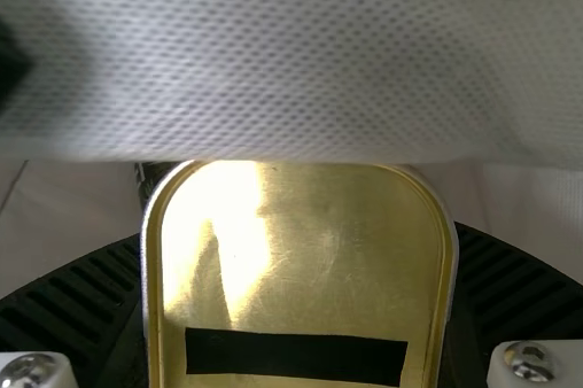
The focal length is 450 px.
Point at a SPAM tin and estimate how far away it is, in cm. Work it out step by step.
Pixel: (303, 281)
Opposite edges: (145, 317), (445, 317)
Size in the image = 445 - 145 = 300 px
Actual size ≈ 5.5 cm
Distance = focal length × actual size / size in the image = 450 × 5.5 / 300 = 8.2 cm
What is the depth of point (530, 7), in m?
0.06
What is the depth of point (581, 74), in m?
0.07
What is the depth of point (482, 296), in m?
0.08
